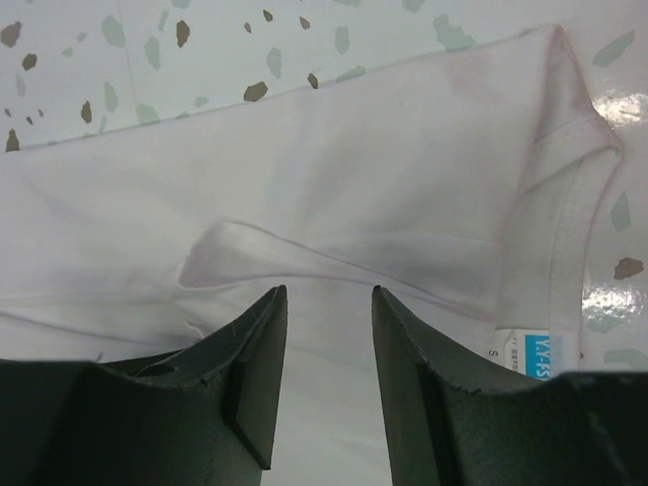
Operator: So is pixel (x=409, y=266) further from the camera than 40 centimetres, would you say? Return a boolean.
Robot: False
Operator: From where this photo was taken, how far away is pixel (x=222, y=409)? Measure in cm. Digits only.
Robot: 6.4
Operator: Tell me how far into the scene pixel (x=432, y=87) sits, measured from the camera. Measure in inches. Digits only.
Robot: 6.6
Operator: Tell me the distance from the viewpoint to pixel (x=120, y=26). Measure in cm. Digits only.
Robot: 21.7
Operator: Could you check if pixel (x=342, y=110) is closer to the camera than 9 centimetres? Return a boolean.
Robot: False
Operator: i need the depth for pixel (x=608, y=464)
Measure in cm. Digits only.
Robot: 2.9
